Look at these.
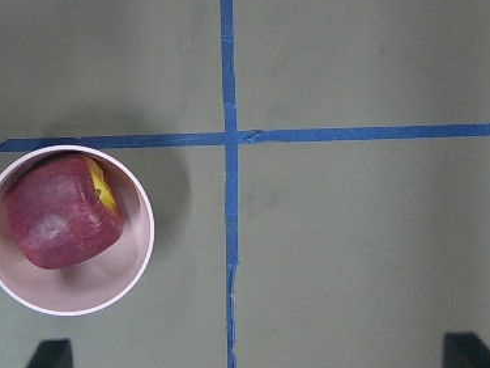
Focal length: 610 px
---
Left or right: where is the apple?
left
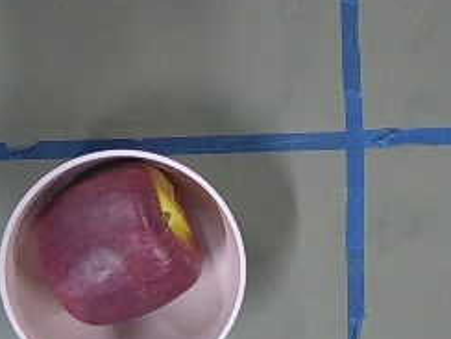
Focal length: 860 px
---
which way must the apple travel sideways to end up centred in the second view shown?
right
